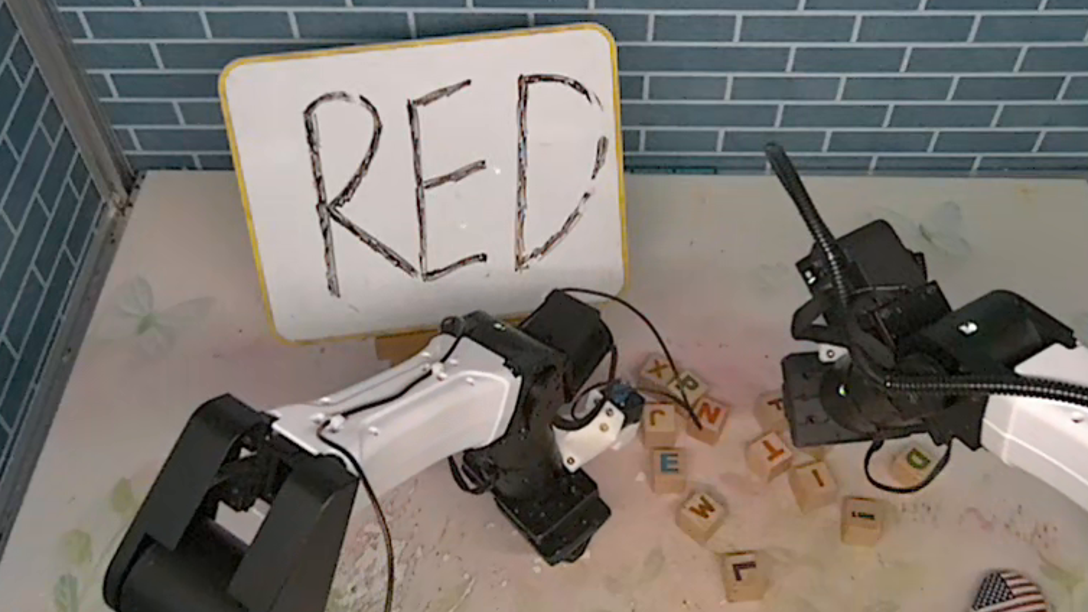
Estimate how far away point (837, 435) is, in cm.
75.6
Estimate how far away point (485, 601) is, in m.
0.92
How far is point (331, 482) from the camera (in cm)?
50.9
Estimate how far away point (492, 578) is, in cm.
92.8
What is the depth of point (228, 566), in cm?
52.2
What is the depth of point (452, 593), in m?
0.92
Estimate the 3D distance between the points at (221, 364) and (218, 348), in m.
0.02
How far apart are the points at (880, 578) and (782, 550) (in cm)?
8.7
